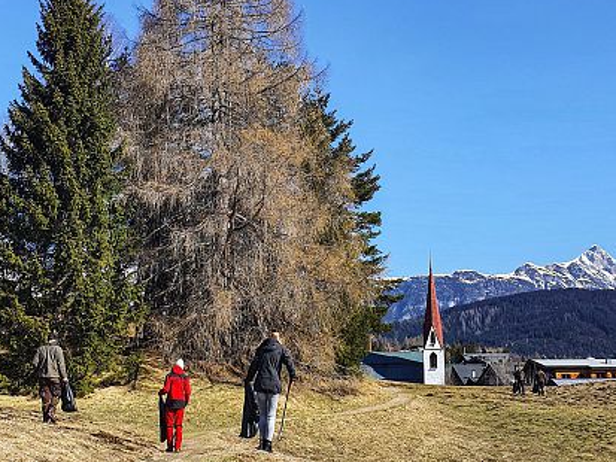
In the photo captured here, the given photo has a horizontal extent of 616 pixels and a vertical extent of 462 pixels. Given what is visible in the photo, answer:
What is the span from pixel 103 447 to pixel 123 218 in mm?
11083

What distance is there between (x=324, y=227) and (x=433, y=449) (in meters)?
9.51

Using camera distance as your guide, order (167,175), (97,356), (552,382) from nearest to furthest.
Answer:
(97,356) < (167,175) < (552,382)

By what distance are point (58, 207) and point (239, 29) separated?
11145mm

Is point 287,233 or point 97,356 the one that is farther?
point 287,233

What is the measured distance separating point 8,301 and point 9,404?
115 inches

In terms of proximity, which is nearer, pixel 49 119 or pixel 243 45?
pixel 49 119

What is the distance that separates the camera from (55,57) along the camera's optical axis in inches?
963

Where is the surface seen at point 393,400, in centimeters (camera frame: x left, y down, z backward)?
(-378, 751, -3420)

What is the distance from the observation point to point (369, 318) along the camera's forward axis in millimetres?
36783

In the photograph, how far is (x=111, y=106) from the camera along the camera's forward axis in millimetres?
27719

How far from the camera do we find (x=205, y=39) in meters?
30.3

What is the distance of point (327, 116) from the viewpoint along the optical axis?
39.6 m

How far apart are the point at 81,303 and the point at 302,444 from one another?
766cm

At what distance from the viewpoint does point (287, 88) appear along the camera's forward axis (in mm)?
29735

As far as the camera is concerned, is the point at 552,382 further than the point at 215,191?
Yes

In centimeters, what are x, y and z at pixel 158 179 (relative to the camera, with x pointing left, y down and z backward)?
(525, -182, -2752)

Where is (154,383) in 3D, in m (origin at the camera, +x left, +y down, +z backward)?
(5.15, 5.14, -26.48)

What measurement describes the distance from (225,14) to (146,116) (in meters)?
5.32

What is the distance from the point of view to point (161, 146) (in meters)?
28.3

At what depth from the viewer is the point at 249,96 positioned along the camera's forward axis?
29.2 meters

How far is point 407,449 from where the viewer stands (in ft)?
75.5

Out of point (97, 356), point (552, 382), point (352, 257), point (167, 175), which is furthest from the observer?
point (552, 382)
